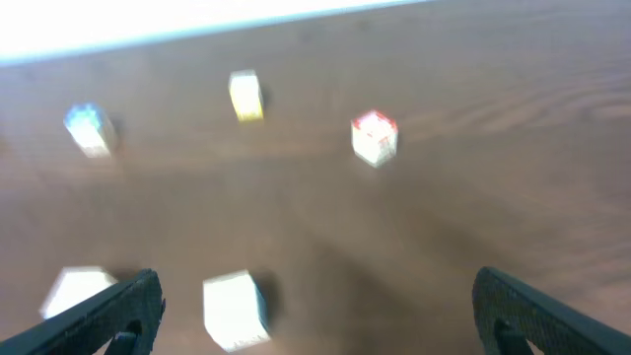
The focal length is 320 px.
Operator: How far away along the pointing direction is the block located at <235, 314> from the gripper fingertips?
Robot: 6.9 cm
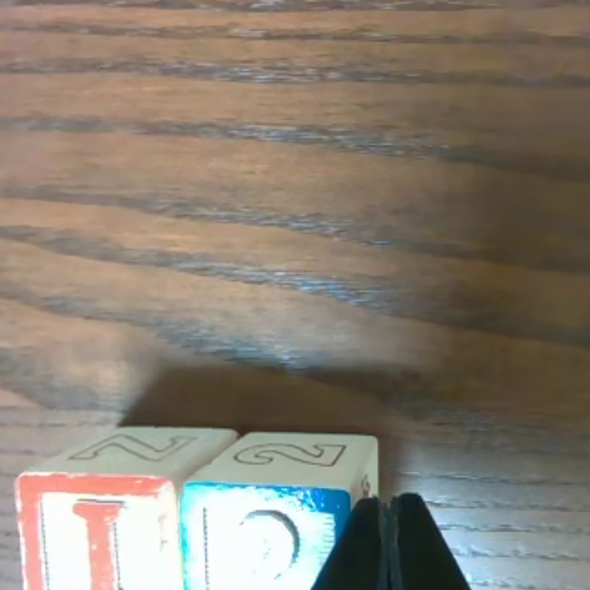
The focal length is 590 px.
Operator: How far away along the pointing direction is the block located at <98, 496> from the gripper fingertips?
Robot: 0.7 cm
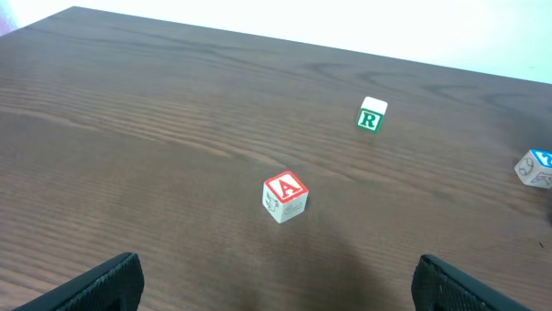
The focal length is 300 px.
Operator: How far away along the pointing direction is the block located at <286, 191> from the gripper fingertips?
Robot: 15.4 cm
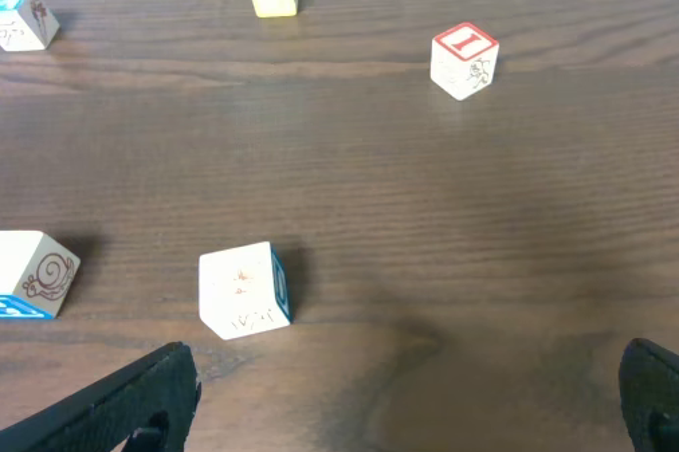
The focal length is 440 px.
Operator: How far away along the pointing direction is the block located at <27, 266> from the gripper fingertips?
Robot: 8.4 cm
